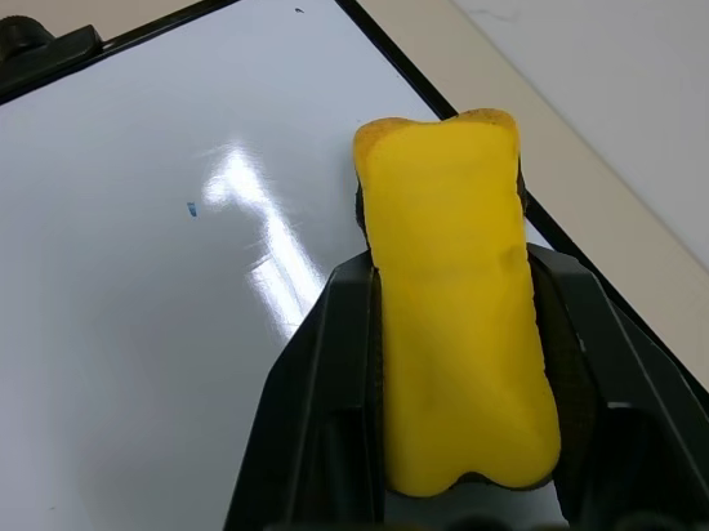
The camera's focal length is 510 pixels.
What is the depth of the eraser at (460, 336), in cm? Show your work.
Actual span: about 5.7 cm
Endpoints: (439, 123), (475, 473)
Span in pixels = sqrt((475 - 439)^2 + (473 - 123)^2) = 352 px
Distance = focal length * actual span / span in pixels = 510 * 5.7 / 352 = 8.3 cm
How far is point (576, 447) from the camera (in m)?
0.065
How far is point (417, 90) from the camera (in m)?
0.131
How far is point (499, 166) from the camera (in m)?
0.090
